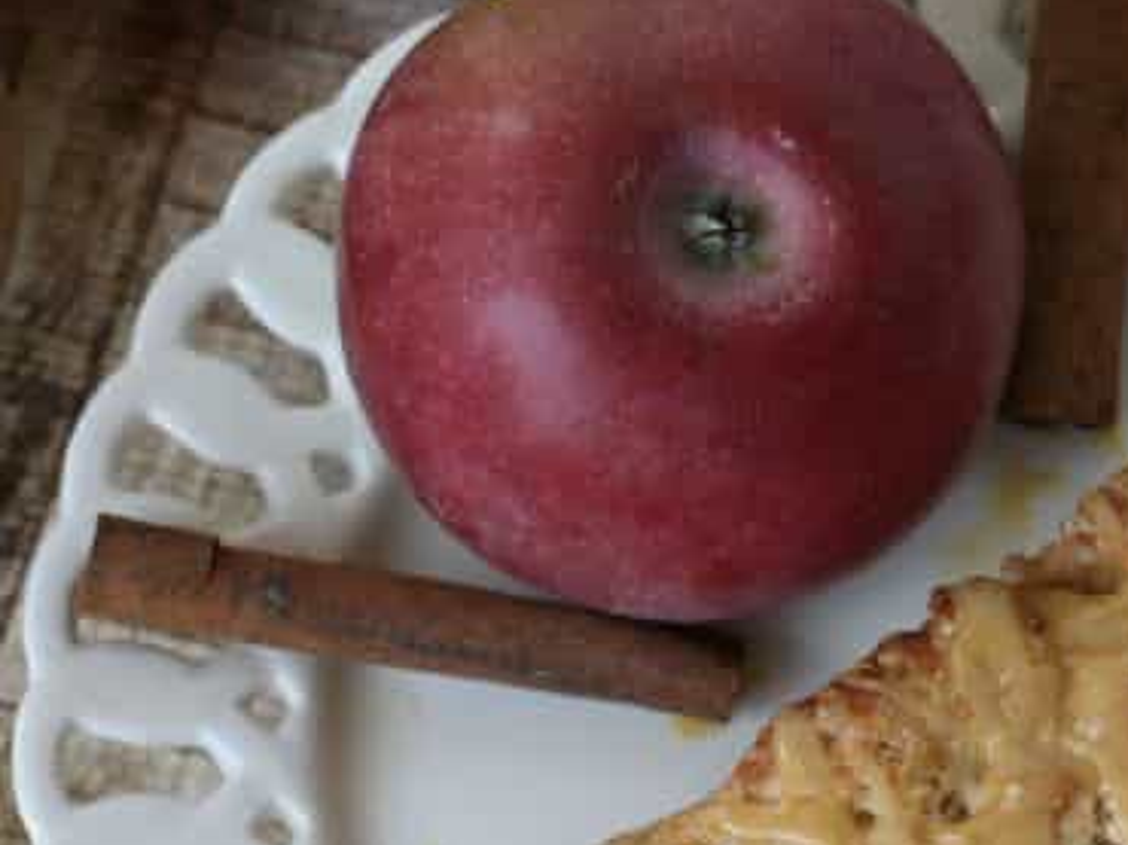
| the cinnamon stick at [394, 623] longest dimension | 7.4 cm |
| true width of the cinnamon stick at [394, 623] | 1.0 cm |
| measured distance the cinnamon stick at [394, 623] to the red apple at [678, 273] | 5.2 cm |
